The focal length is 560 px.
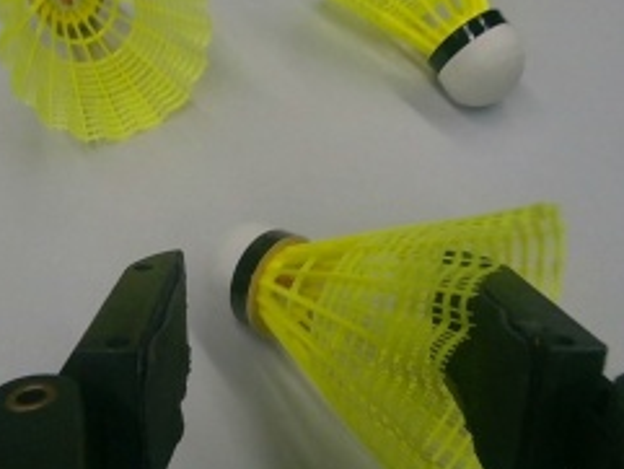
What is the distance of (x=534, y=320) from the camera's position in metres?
0.080

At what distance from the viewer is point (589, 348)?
0.073 metres

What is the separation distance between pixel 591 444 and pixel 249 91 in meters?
0.160

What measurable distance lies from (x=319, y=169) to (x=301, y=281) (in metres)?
0.066

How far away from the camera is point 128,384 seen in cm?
6.8

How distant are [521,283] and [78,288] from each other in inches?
4.73

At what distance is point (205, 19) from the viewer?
18.1 centimetres

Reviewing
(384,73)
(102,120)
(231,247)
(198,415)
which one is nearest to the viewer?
(198,415)

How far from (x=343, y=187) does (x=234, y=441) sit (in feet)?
0.276

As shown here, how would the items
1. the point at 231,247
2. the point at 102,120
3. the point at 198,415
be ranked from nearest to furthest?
the point at 198,415
the point at 231,247
the point at 102,120

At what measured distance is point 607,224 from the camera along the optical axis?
178 millimetres

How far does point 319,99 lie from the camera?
0.200 m

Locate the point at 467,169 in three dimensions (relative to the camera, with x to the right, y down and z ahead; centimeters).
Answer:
(4.9, -2.1, 18.7)

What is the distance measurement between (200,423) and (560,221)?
0.120m

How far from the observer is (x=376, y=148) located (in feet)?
0.622

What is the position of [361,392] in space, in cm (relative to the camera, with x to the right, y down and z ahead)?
(1.0, 3.3, 11.9)

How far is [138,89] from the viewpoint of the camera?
193 millimetres

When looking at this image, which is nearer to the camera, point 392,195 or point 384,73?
point 392,195

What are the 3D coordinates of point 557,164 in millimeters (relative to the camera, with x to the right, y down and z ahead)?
(79, -22, 190)

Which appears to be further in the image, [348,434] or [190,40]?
[190,40]

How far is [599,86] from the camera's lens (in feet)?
0.687

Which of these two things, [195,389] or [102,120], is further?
[102,120]

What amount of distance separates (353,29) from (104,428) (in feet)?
0.616
